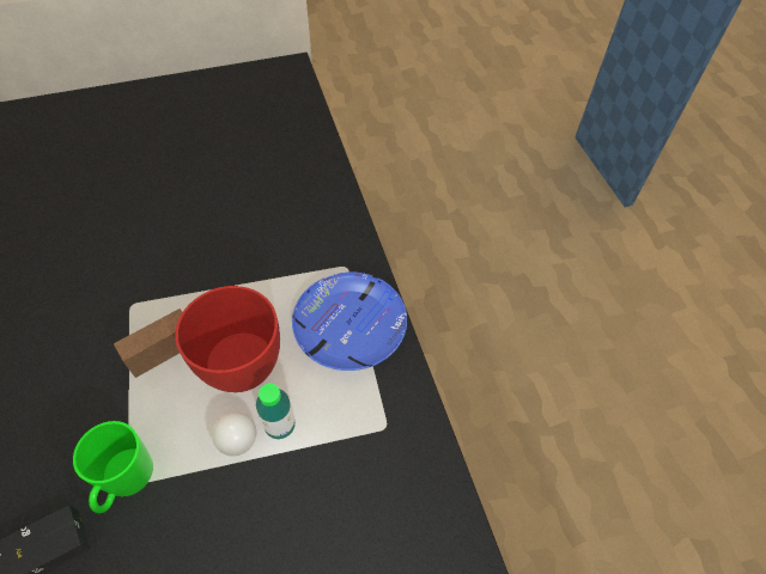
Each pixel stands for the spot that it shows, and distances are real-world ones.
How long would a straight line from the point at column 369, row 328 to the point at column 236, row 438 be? 11.9 in
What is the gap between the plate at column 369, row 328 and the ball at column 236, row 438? 5.5 in
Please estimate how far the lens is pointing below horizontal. 55 deg
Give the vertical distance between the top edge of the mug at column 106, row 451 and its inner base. 3.5 in
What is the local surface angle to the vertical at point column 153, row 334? 90 deg
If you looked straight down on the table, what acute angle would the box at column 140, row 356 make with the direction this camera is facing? 52 deg
